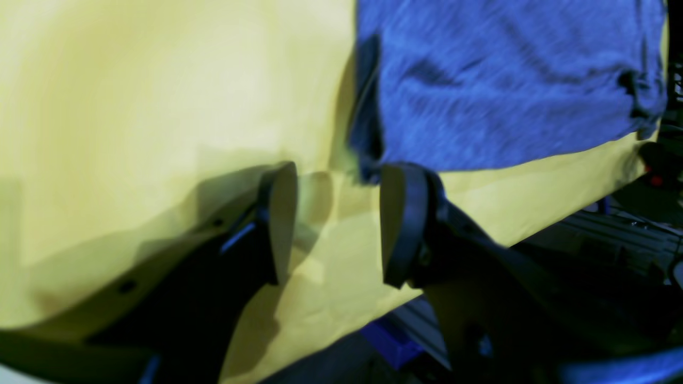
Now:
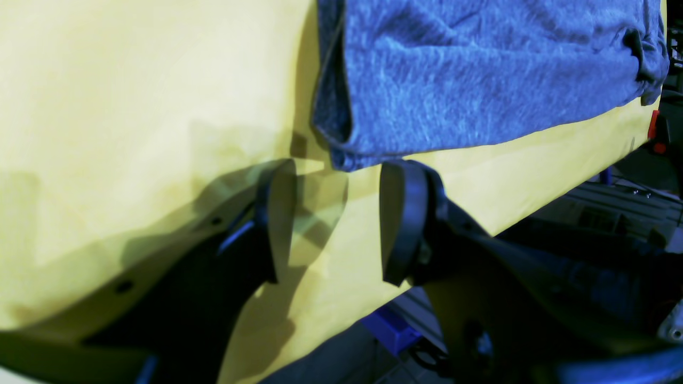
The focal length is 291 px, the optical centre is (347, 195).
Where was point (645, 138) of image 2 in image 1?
[642, 171]
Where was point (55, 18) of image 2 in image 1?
[177, 59]
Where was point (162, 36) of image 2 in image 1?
[246, 73]
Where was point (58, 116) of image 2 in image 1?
[168, 129]
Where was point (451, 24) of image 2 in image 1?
[461, 68]
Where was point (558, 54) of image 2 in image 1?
[553, 94]
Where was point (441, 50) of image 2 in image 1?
[451, 91]
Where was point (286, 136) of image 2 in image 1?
[326, 153]
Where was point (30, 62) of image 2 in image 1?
[156, 89]
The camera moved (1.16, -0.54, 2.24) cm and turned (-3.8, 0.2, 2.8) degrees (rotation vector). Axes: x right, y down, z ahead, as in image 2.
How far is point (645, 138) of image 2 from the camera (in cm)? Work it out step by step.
In image 1: (642, 171)
Lens distortion: too large to triangulate
Estimated depth: about 51.1 cm
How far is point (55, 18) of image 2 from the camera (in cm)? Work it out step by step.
In image 1: (177, 59)
Lens distortion: too large to triangulate
Estimated depth: about 6.6 cm
